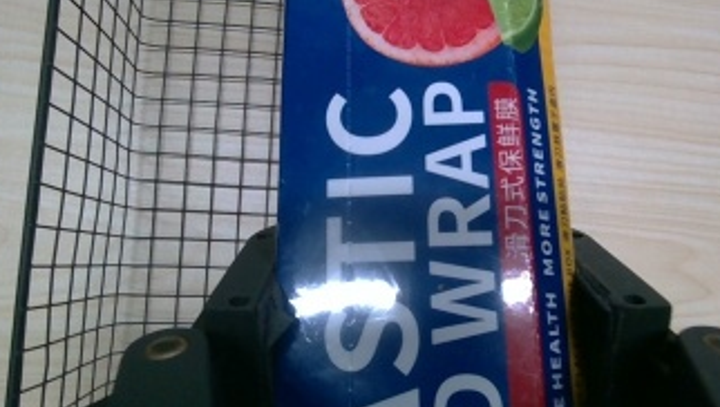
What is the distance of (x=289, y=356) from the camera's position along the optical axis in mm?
78

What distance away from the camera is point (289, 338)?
0.257 ft

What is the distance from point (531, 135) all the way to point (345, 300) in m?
0.043

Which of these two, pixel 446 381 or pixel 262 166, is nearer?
pixel 446 381

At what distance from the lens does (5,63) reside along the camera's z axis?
0.762ft

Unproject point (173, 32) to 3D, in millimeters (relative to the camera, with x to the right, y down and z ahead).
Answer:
(-89, -82, 238)

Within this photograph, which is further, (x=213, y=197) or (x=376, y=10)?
(x=213, y=197)

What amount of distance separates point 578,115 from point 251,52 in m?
0.171

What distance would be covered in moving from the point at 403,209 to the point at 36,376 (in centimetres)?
21.8

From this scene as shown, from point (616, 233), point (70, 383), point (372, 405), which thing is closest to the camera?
point (372, 405)

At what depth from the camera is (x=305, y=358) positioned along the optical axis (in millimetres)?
77

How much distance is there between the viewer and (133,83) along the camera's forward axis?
23.1 cm

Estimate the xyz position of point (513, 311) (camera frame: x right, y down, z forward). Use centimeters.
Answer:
(2.5, 1.7, 7.6)

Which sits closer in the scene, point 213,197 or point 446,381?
point 446,381

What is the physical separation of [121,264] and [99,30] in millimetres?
99

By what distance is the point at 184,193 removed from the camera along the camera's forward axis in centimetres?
23.0

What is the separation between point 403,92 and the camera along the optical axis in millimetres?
87

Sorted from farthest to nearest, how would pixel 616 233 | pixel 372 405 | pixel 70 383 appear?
pixel 616 233, pixel 70 383, pixel 372 405

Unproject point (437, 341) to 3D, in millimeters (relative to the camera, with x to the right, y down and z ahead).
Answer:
(12, 22, 76)

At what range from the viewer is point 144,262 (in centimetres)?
22.4

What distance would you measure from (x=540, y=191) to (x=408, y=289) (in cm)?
2.8

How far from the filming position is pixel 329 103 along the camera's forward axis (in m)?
0.087

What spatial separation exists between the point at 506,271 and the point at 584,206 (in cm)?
19.6
